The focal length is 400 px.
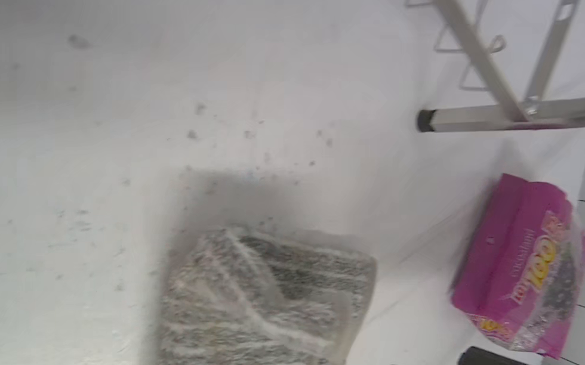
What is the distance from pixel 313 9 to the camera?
245mm

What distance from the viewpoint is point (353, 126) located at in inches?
10.95

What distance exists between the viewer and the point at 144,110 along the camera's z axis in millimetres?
190

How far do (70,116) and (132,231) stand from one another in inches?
2.20

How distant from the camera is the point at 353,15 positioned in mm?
266

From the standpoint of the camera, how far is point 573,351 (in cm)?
57.1

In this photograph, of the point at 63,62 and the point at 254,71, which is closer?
the point at 63,62

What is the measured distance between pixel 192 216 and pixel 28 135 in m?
0.082

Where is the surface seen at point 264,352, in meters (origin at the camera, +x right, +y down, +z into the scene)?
(-0.016, 0.092, 0.221)

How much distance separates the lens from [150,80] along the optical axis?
19.1cm

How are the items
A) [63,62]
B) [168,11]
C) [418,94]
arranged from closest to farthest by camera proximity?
[63,62] < [168,11] < [418,94]

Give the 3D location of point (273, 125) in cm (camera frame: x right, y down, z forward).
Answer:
(-1.1, -3.0, 23.7)

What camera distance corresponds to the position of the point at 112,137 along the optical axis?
183mm

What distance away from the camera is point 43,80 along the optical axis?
6.46 inches

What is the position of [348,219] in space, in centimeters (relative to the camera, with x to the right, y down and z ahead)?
(4.0, 2.6, 28.9)

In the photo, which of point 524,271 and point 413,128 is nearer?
point 413,128

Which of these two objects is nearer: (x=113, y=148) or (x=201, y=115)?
(x=113, y=148)

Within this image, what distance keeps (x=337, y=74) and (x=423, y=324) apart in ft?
0.792

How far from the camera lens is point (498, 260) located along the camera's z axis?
0.362 meters

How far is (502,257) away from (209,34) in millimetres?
304

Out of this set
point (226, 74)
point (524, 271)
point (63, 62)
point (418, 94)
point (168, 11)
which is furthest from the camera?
point (524, 271)

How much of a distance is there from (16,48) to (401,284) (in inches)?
12.02

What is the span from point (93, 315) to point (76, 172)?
2.58 inches
